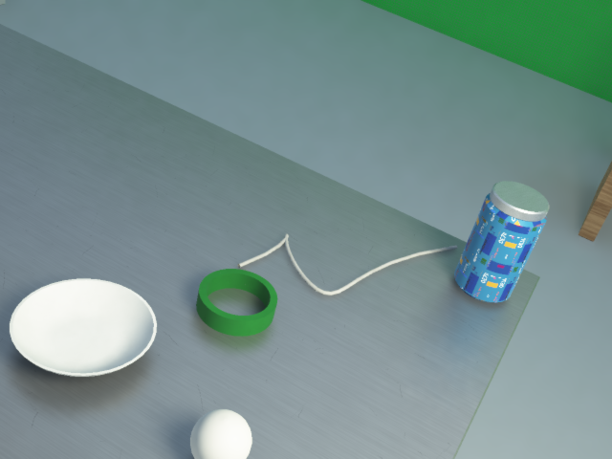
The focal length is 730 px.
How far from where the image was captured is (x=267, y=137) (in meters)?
2.666

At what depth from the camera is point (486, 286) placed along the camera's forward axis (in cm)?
97.5

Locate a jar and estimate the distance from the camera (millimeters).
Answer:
(501,241), 935 millimeters

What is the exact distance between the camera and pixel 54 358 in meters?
0.750

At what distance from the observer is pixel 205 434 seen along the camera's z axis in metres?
0.656

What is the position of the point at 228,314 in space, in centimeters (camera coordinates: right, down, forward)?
(-8.8, 9.6, 83.0)

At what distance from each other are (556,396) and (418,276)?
1.033m

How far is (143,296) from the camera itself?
85.9 centimetres

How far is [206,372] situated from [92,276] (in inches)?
7.67

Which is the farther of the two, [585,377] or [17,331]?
[585,377]

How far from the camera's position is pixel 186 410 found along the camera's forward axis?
2.414ft

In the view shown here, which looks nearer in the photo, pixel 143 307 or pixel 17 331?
pixel 17 331

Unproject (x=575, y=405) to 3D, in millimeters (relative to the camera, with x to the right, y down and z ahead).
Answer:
(681, 447, 1837)

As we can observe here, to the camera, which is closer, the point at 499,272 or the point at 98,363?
the point at 98,363

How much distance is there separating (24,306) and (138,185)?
31.8 centimetres

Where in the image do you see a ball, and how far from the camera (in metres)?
[221, 436], 0.653 metres

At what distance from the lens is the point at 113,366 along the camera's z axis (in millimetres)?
748

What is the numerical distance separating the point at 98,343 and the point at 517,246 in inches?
20.73

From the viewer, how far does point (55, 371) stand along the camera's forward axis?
2.313ft
